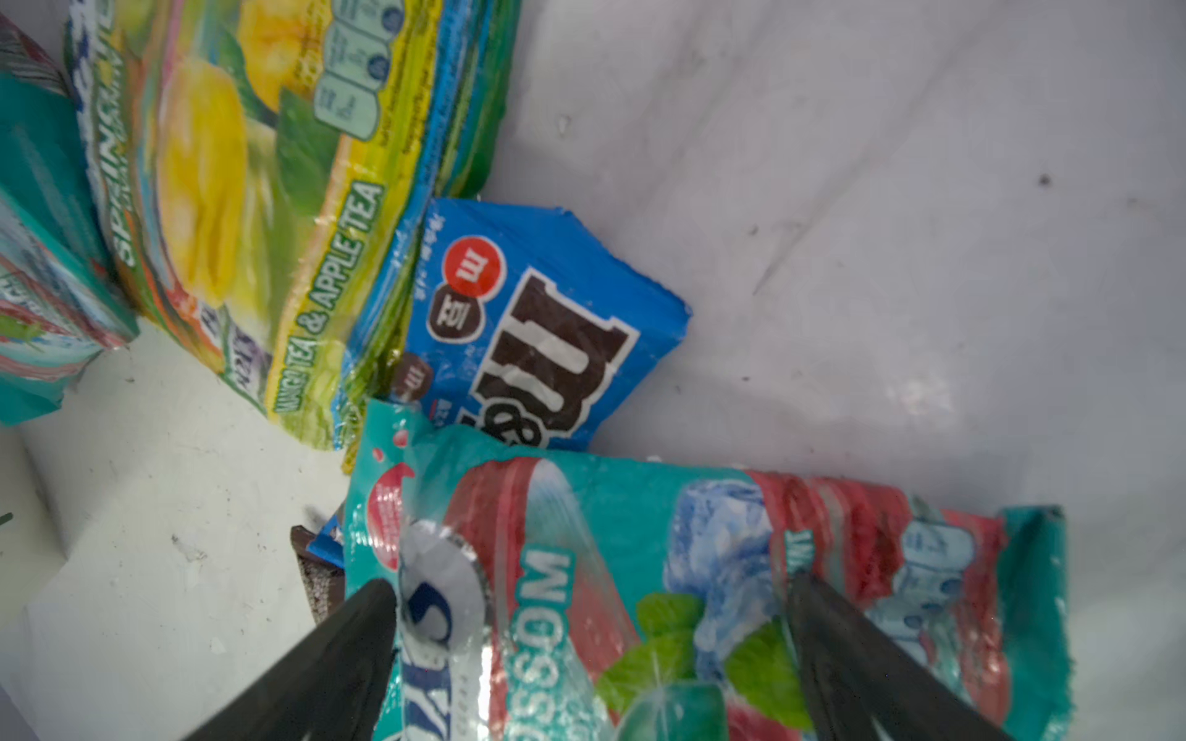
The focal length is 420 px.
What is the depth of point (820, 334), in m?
0.091
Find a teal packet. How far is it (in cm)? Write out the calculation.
Location: (587, 577)
Edges: (346, 570), (1062, 570)
Size in the image = 1062 - 346 = 716 px
Real size: about 15.6 cm
Distance = focal length * real size / size in the image = 420 * 15.6 / 716 = 9.2 cm
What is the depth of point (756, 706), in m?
0.083
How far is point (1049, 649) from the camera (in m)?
0.080
